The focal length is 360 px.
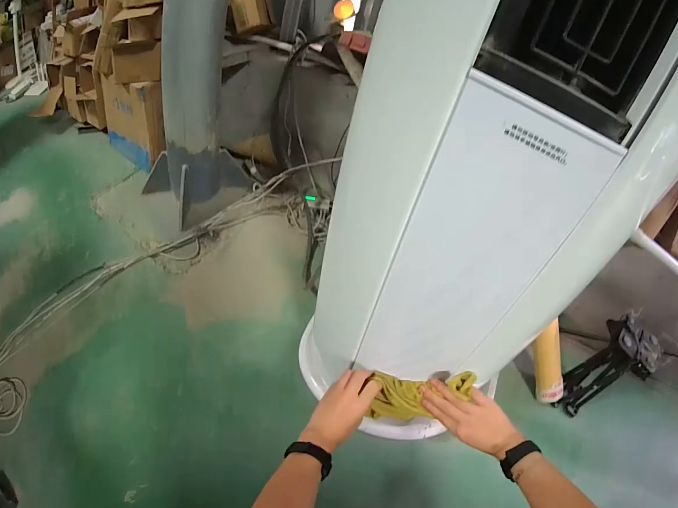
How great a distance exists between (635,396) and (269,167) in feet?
4.64

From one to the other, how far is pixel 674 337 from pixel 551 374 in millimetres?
504

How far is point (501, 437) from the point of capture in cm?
40.9

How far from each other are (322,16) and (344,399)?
3.528ft

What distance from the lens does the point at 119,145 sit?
1.18 metres

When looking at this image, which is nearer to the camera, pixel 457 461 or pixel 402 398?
pixel 402 398

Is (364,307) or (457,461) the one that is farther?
(457,461)

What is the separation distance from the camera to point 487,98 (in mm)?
222

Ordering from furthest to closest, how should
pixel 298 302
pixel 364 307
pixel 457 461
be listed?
pixel 298 302, pixel 457 461, pixel 364 307

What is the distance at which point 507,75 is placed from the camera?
0.21 m

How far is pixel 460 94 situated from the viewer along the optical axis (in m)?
0.23

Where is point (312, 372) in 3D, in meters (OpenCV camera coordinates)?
(-0.063, 0.255, 0.743)

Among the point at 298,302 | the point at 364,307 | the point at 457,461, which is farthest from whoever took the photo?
the point at 298,302

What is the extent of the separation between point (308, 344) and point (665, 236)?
0.95 metres

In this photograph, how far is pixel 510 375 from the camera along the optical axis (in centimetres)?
81.1

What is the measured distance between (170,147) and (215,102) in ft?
0.59

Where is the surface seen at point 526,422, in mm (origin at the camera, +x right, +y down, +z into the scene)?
(444, 416, 712)

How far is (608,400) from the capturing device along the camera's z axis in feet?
2.53

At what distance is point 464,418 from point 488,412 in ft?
0.12

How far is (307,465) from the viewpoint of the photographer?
37.2 centimetres

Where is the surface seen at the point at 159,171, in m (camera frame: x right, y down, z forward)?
(-0.575, -0.258, 1.008)

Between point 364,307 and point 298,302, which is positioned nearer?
point 364,307

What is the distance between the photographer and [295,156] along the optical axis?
3.361 ft
